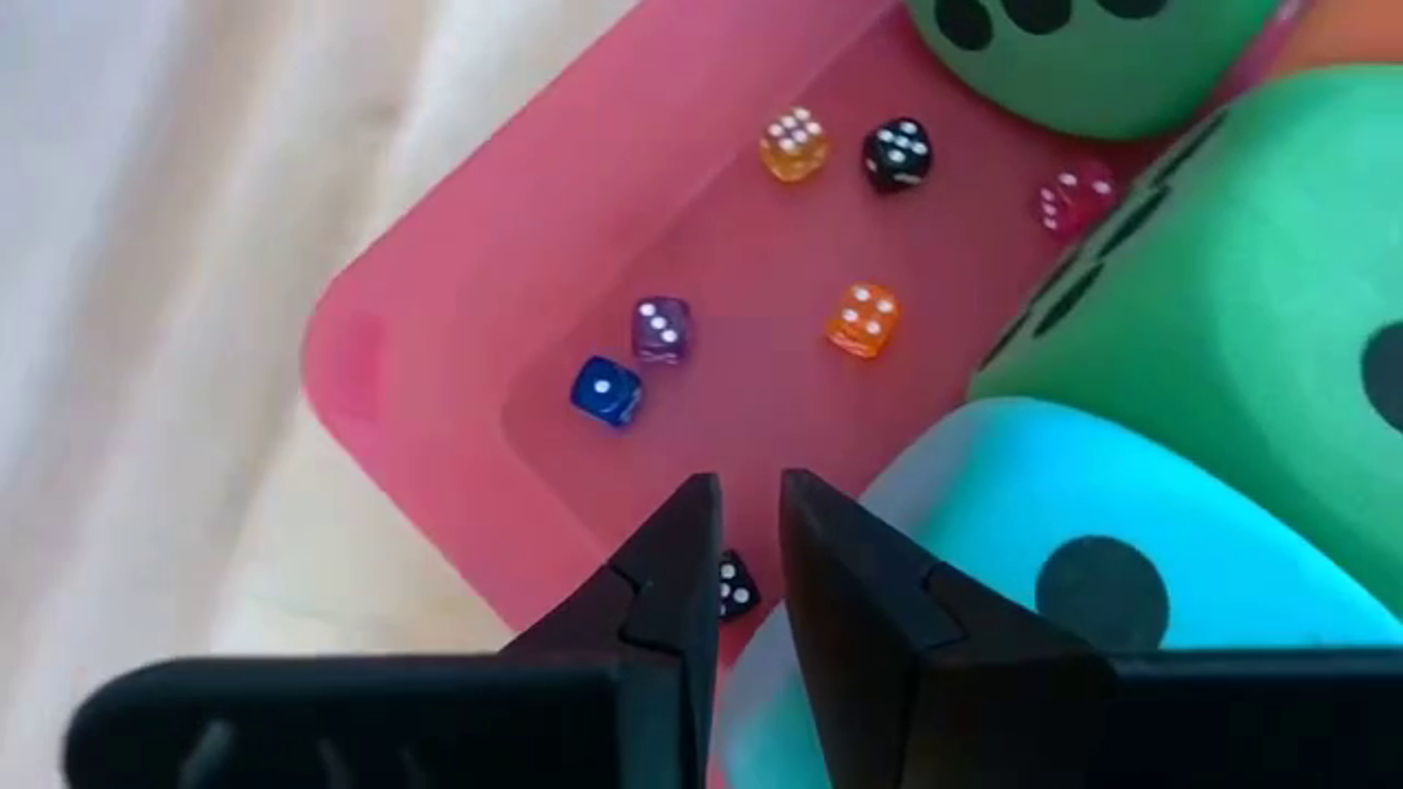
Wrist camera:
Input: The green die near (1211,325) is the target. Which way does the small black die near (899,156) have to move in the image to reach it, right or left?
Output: right
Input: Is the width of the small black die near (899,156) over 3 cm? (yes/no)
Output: no
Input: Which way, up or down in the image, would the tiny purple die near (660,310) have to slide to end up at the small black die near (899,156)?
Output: up
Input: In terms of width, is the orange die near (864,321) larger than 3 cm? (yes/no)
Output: no
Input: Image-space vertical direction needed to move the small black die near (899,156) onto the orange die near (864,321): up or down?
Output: down
